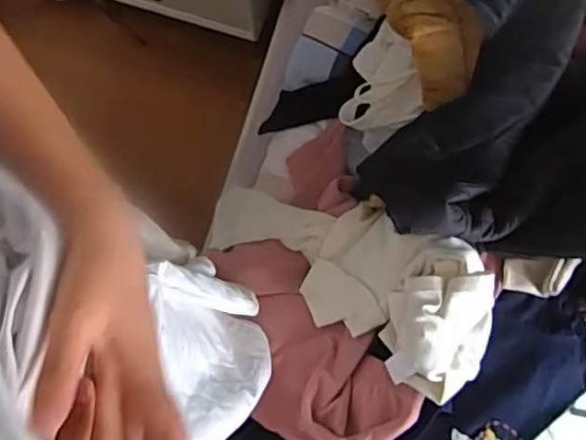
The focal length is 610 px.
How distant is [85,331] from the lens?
302 millimetres

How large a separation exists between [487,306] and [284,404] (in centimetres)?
27.7

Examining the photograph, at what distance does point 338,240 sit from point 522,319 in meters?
0.26

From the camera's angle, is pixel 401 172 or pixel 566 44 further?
pixel 401 172

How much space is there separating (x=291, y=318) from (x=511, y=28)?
0.47 m

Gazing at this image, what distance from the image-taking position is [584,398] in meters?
0.77

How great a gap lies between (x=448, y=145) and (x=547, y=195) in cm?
13.7

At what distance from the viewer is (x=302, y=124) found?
3.071 ft

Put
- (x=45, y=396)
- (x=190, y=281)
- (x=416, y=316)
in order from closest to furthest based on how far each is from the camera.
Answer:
(x=45, y=396) → (x=190, y=281) → (x=416, y=316)

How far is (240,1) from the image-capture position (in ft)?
3.95

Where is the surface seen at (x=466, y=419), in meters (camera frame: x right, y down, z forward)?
(0.203, 0.230, 0.721)

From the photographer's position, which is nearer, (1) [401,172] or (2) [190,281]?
(2) [190,281]

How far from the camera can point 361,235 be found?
821 millimetres

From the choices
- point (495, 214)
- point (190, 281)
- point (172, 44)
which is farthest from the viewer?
point (172, 44)

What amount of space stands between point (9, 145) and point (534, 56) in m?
0.60

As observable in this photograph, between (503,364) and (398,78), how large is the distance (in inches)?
15.92

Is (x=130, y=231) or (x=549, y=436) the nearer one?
(x=130, y=231)

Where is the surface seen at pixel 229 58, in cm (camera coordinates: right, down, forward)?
(-14.8, -38.2, 142.3)

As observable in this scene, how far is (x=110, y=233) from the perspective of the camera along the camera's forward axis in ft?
1.07

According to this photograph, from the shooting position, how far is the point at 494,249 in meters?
0.76

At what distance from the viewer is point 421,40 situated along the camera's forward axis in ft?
2.54

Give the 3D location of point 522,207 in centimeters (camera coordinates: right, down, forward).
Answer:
(28.9, -1.7, 76.3)

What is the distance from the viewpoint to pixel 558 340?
2.473 feet
